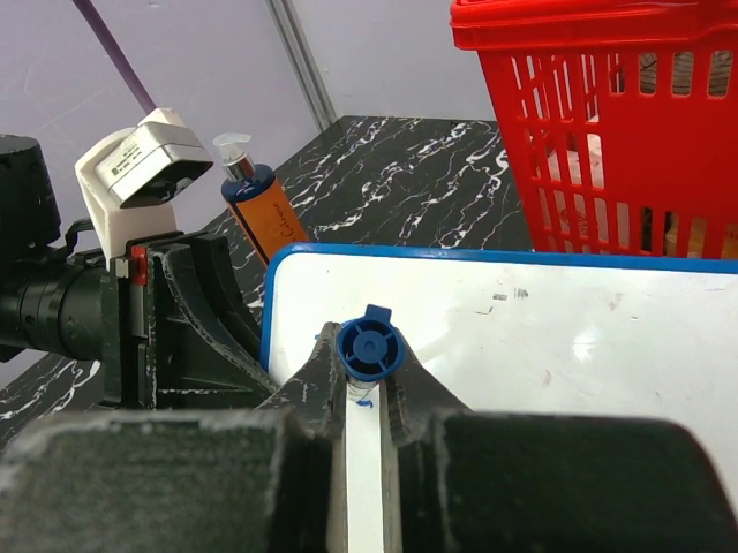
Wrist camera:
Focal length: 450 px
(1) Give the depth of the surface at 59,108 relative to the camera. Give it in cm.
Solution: 55.0 cm
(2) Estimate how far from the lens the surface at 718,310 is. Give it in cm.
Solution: 18.3 cm
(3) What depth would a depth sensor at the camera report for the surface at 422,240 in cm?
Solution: 50.4 cm
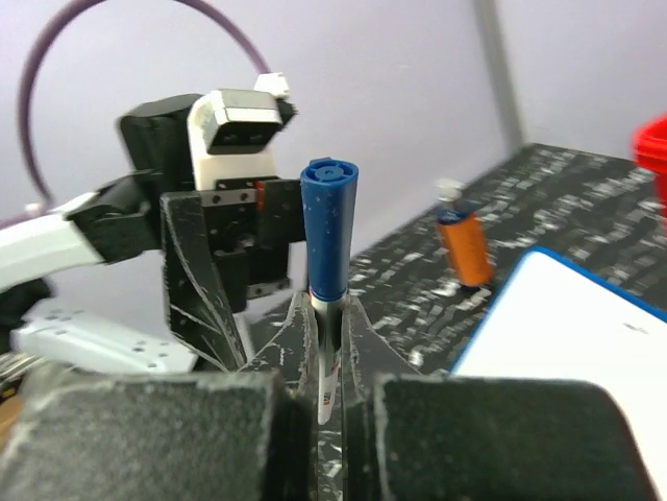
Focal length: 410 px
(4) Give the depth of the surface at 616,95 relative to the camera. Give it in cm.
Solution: 66.9 cm
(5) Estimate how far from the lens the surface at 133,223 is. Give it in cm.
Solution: 35.8 cm
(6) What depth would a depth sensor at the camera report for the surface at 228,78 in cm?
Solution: 68.9 cm
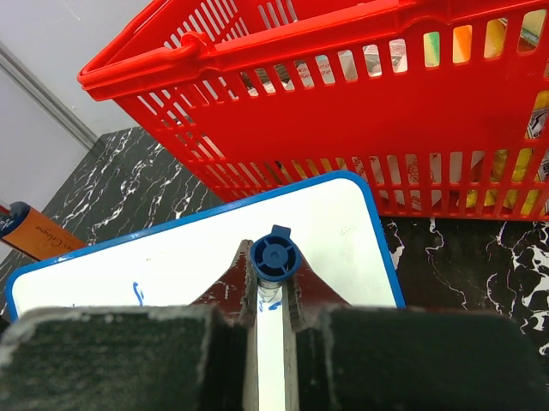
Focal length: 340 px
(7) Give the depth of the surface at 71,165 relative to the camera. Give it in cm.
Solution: 79.9 cm
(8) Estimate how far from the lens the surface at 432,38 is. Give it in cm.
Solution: 19.0 cm
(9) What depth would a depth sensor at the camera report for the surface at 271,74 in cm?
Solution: 23.5 cm
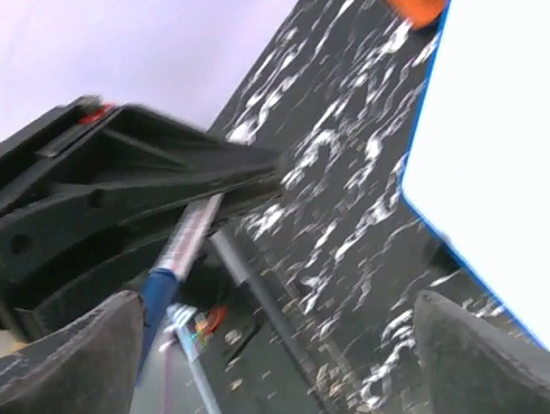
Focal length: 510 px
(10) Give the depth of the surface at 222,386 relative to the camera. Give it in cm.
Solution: 58.4 cm
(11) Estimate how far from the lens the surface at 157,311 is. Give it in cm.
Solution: 16.7 cm
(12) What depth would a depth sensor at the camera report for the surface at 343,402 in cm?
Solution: 46.7 cm
